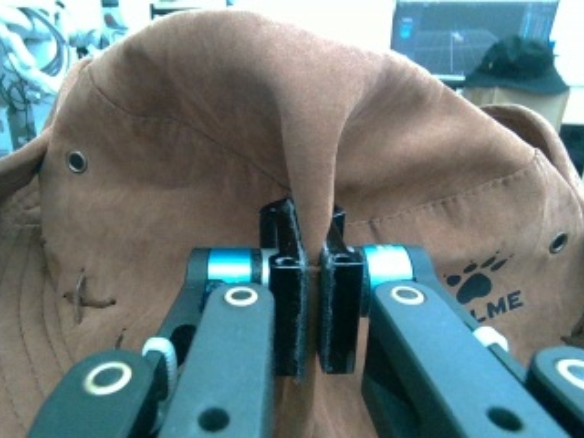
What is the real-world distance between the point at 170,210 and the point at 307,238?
0.073m

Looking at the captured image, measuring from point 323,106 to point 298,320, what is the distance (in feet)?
0.159

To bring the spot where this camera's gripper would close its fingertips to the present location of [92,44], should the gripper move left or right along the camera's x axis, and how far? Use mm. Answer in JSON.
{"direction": "left", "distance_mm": 1447}

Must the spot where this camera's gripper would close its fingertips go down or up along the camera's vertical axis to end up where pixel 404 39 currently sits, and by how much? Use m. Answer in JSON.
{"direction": "up", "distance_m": 0.724}

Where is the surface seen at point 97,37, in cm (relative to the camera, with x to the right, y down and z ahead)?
(-145.1, -135.8, 282.7)

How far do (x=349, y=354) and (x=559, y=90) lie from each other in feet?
4.926

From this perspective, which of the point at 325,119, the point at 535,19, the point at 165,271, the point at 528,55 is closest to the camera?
the point at 325,119

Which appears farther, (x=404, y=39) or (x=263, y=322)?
(x=404, y=39)

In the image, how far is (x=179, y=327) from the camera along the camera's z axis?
0.070 meters

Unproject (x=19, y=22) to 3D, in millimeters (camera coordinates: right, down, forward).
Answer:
(-1596, -1152, 2171)

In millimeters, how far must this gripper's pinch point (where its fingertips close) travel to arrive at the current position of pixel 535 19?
1796

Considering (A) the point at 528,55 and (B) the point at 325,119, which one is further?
(A) the point at 528,55

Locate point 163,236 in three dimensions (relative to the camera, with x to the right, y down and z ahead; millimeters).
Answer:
(-49, 7, 148)

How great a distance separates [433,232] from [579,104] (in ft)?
8.680

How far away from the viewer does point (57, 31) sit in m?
2.422

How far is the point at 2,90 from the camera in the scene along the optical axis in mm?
2348

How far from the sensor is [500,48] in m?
1.269

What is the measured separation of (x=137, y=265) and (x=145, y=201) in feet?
0.085

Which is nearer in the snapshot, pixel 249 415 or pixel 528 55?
pixel 249 415

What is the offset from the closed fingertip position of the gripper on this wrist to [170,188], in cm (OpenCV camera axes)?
(-4.4, -1.8, 3.3)

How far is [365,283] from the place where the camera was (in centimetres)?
8.5

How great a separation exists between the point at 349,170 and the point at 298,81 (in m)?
0.041

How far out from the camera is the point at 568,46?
249.6 centimetres

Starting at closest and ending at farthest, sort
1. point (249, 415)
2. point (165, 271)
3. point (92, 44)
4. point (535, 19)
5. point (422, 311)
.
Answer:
point (249, 415) < point (422, 311) < point (165, 271) < point (535, 19) < point (92, 44)

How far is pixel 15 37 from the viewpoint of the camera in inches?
82.98

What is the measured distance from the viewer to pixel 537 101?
1.273 metres

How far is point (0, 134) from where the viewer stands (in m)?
2.379
